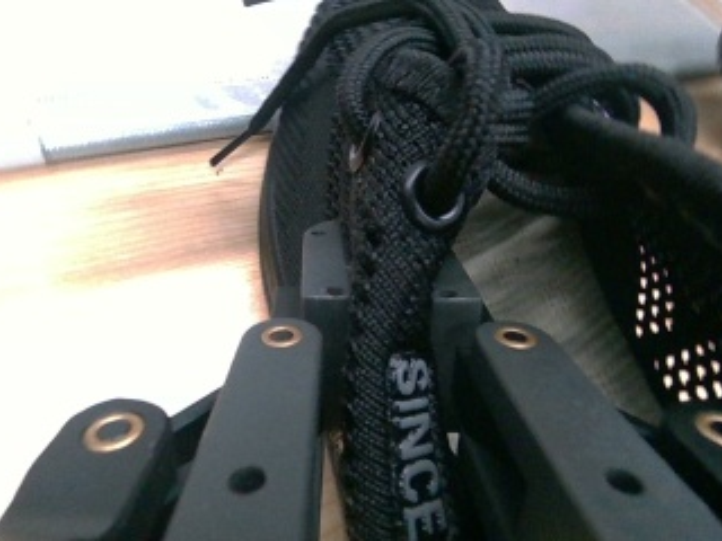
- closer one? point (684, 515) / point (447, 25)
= point (684, 515)
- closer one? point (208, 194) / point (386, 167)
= point (386, 167)
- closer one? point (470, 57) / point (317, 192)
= point (470, 57)
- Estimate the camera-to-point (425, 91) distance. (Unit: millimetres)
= 87
